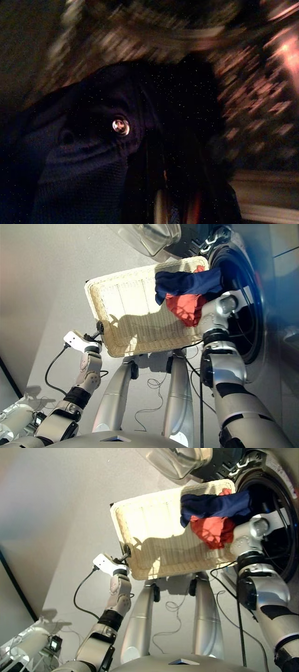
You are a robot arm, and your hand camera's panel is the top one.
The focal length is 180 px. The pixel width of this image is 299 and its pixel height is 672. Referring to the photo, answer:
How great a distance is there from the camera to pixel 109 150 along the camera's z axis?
107mm

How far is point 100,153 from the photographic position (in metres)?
0.109
